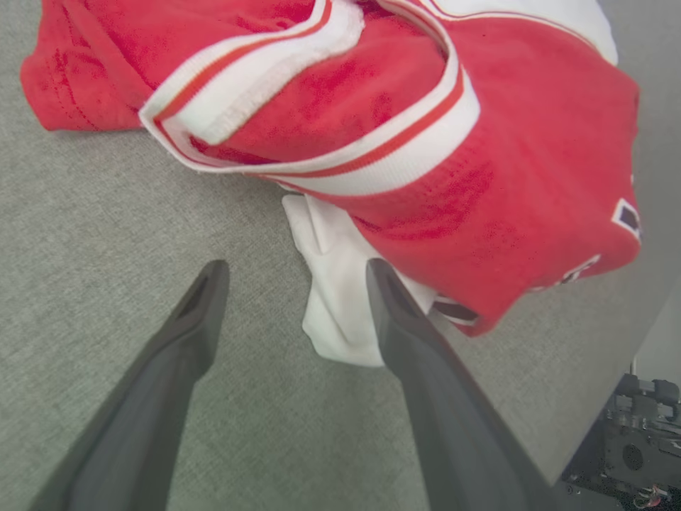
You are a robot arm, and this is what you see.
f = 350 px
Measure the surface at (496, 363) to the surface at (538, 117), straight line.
Approx. 4.1in

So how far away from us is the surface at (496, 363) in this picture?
Approx. 6.4in

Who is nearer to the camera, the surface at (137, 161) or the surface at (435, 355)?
The surface at (435, 355)

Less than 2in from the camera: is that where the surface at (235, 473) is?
No

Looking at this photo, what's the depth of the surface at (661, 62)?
Approx. 11.3in

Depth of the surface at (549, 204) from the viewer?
Approx. 4.2in

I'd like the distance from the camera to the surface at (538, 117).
Approx. 5.0in

